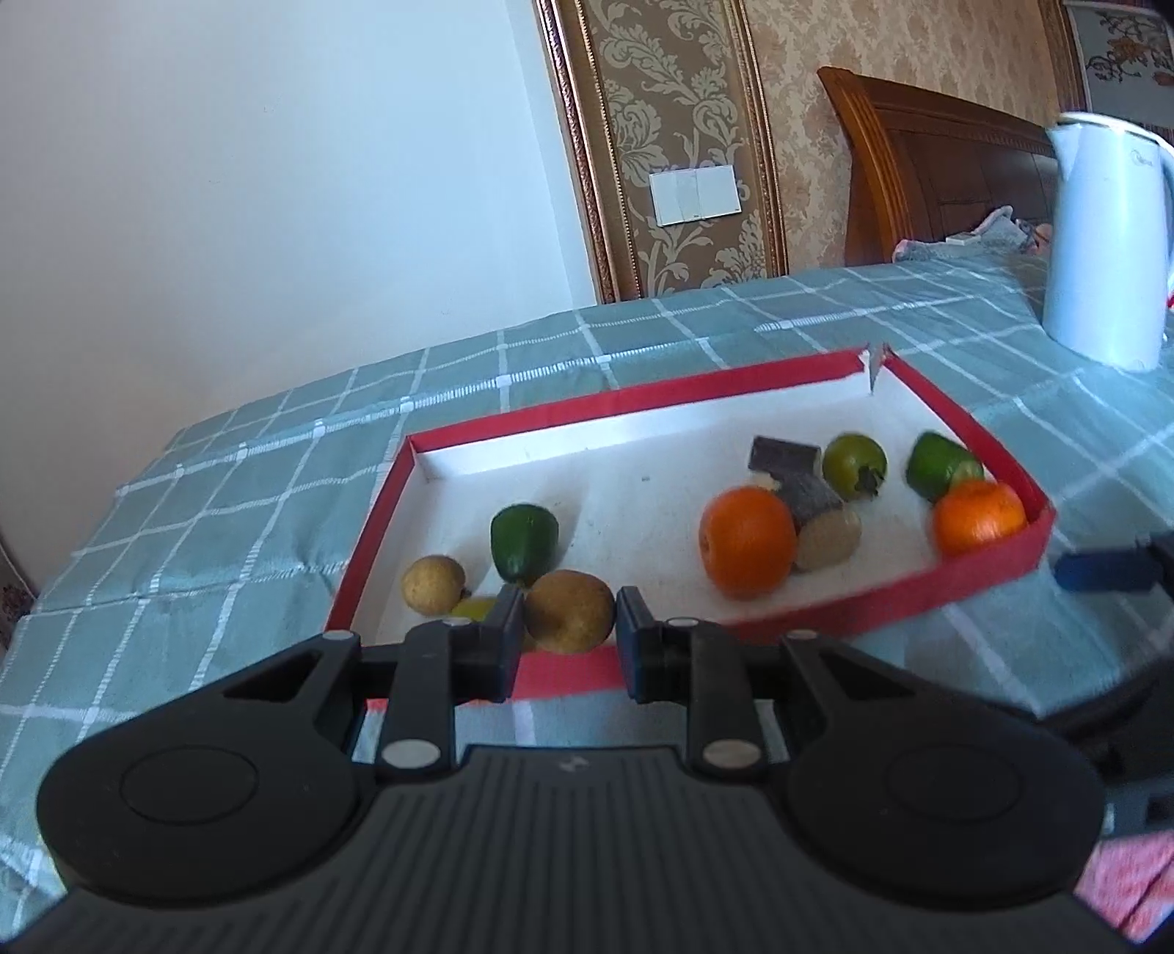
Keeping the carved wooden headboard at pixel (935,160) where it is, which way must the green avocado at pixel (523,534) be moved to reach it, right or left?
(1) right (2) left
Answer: (1) right
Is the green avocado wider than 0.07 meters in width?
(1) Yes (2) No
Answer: (2) No
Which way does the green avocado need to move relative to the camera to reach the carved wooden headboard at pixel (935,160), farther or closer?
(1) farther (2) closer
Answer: (1) farther
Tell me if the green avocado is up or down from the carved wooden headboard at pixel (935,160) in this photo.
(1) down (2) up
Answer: (1) down
